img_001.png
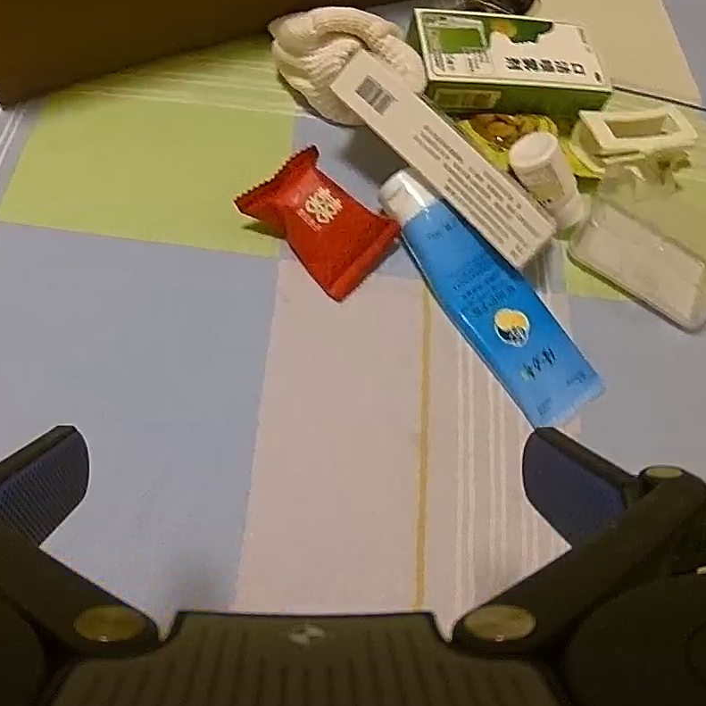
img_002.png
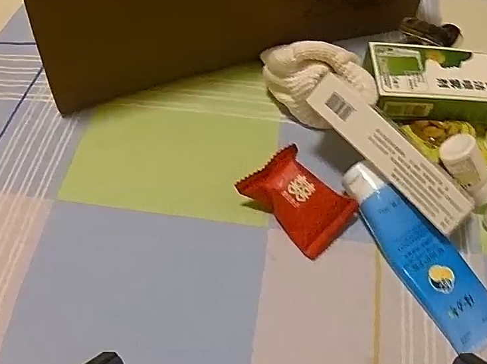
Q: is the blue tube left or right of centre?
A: right
